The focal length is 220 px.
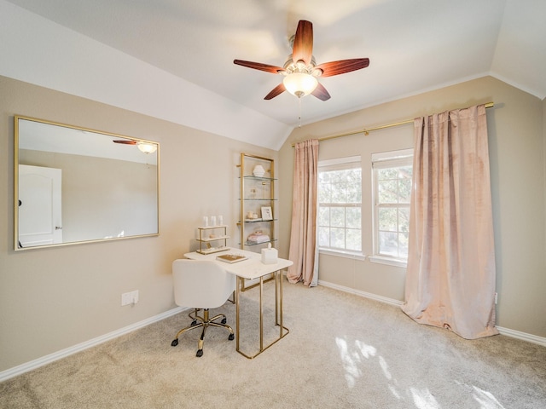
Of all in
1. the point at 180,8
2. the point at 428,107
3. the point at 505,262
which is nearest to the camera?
the point at 180,8

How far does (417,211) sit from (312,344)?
6.23ft

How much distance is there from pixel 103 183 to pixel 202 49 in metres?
1.59

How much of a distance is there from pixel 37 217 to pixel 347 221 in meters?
3.53

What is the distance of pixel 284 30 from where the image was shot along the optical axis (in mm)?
1691

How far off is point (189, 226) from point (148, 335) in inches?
48.8

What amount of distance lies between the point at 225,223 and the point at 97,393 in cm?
211

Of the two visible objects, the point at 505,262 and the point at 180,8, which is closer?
the point at 180,8

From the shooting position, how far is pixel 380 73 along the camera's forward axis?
2.28 metres

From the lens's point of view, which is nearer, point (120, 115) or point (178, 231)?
point (120, 115)

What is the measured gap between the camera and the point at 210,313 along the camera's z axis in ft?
8.70

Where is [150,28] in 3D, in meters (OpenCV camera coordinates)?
(-0.95, -1.37, 1.68)

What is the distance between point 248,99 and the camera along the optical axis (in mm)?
2840

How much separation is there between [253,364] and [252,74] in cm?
275

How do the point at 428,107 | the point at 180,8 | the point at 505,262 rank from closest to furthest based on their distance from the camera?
the point at 180,8 → the point at 505,262 → the point at 428,107

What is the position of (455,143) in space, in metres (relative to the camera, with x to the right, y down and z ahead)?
(1.98, -0.66, 2.34)

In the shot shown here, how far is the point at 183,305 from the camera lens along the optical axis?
1994 mm

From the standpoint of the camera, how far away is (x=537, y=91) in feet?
6.58

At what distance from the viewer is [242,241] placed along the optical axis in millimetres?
3377

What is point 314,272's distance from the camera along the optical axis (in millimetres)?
3486

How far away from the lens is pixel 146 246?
8.01 ft

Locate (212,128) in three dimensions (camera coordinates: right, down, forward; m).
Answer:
(-0.85, -1.07, 3.02)
